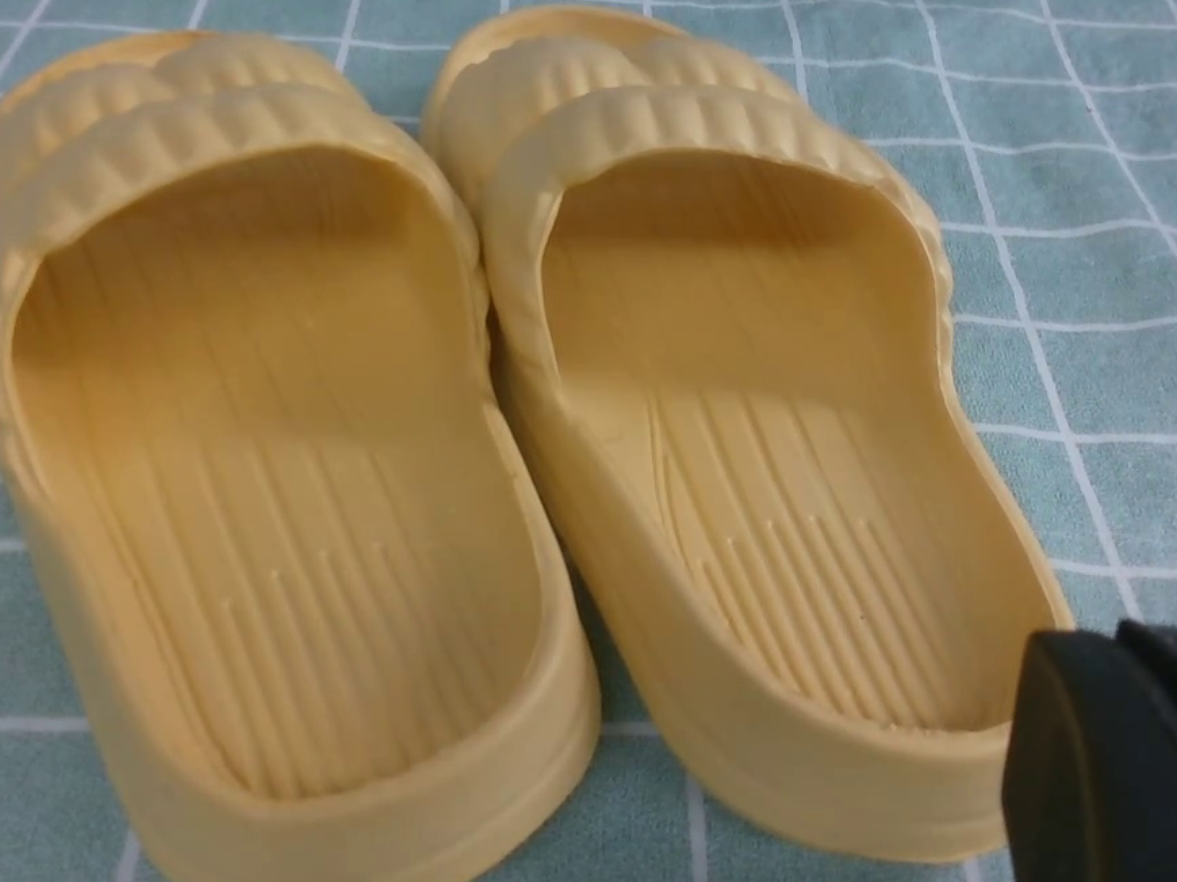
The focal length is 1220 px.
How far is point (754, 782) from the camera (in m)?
0.204
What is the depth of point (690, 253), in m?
0.298
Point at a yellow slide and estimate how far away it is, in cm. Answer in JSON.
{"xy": [217, 280], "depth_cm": 27.6}
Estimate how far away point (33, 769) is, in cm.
21.5
